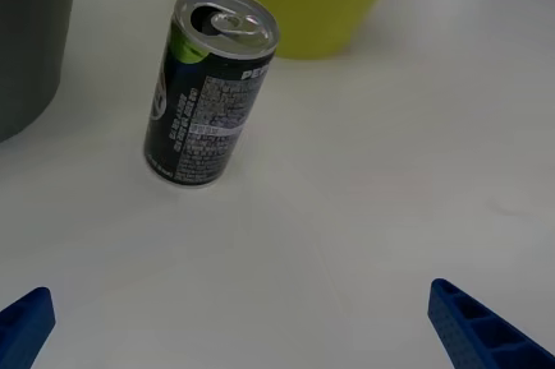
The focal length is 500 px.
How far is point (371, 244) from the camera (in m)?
0.31
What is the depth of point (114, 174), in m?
0.29
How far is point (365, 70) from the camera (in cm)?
43.4
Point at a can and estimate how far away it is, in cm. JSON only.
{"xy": [215, 59], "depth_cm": 22.6}
